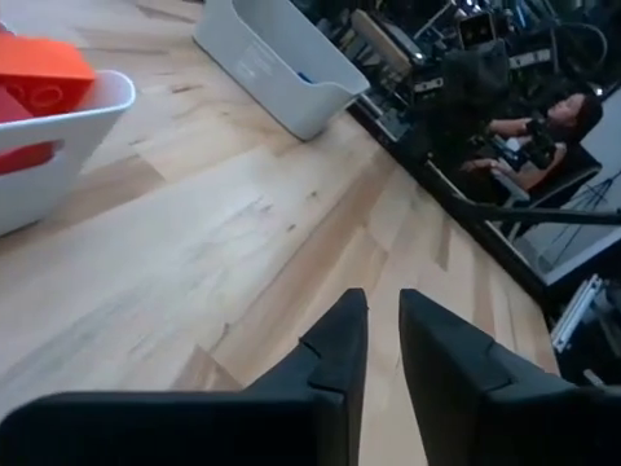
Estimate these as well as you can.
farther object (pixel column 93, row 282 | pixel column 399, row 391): pixel column 399, row 391
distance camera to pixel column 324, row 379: 6.1 cm
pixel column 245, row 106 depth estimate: 39.5 cm
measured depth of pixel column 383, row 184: 49.1 cm
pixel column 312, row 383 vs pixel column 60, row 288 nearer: pixel column 312, row 383
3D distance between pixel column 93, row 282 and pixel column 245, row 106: 24.6 cm
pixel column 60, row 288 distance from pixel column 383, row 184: 37.0 cm
